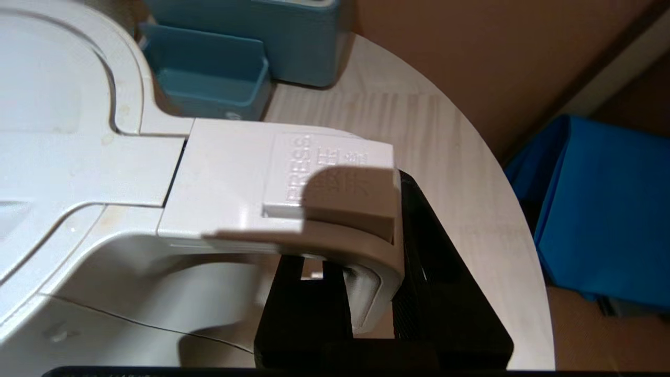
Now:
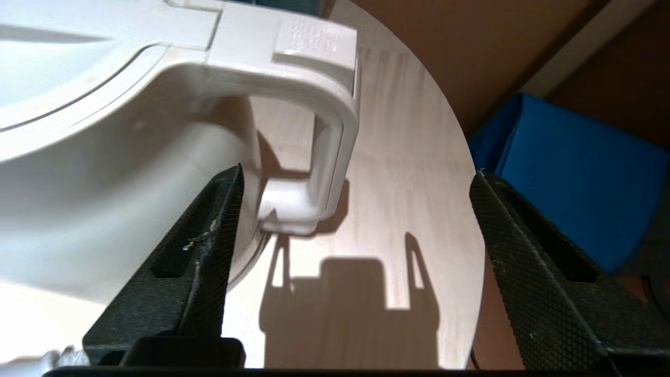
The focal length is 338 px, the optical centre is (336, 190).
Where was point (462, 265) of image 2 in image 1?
[527, 357]
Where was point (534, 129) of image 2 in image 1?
[585, 152]
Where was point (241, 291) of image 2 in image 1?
out of view
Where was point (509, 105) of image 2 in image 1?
[551, 126]
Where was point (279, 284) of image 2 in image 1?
out of view
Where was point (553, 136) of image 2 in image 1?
[607, 159]
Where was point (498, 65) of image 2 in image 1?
[536, 83]
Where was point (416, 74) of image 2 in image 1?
[451, 120]
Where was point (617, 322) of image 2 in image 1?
on the gripper
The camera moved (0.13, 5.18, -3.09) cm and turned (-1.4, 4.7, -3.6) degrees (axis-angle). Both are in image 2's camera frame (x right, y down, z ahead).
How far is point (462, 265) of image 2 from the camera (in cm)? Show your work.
In image 1: (527, 357)
Lens distortion: small
Without the rotation = (527, 357) rotated by (1.4, -4.7, 3.6) degrees = (480, 351)
Parallax in y = 351 - 265 = 86 px
Pixels from centre = 351 - 190 = 161 px
Depth = (focal length * move down - pixels from centre * move ahead) / parallax = (338 * 5.18 - 161 * (-3.09)) / 86 = (1750.84 - (-497.49)) / 86 = 2248.33 / 86 = 26.1 cm
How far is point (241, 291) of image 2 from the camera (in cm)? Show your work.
In image 1: out of view, so can't triangulate
Depth ≈ 23.6 cm
